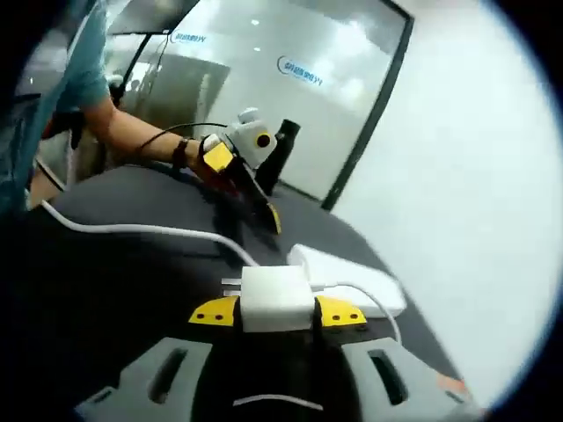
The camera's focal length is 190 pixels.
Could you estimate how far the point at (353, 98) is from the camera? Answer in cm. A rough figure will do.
79 centimeters
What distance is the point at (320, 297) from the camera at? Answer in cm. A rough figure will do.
10 centimeters
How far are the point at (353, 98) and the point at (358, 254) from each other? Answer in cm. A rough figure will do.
79 centimeters
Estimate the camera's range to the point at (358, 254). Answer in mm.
452 millimeters
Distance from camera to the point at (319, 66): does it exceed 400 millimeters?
yes
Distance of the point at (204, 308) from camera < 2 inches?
no
